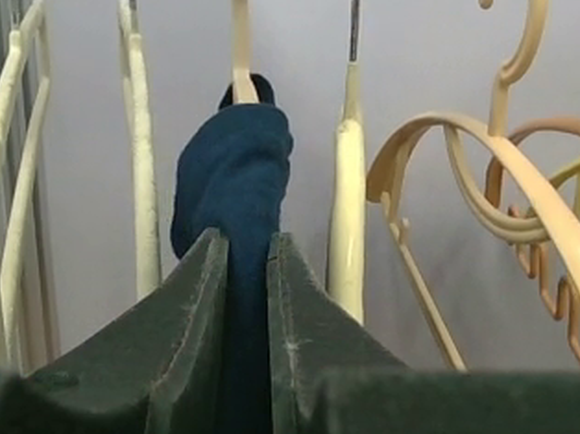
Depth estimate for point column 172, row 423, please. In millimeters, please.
63 mm.
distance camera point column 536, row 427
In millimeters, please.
33 mm.
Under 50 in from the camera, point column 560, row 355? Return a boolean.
True
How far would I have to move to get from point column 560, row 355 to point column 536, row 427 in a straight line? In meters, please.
0.562 m.
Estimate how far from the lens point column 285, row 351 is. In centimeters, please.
8.6 cm.
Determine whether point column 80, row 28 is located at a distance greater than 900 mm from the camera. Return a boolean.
False
